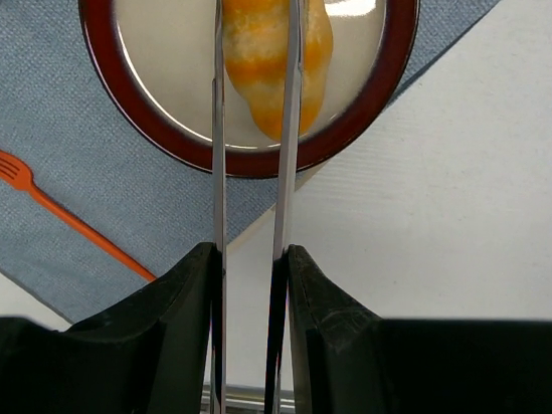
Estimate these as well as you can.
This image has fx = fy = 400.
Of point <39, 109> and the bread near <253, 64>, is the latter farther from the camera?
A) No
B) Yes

A) No

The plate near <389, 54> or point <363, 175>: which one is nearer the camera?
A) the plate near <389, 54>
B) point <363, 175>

A) the plate near <389, 54>

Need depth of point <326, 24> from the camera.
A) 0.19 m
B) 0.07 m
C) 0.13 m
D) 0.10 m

A) 0.19 m

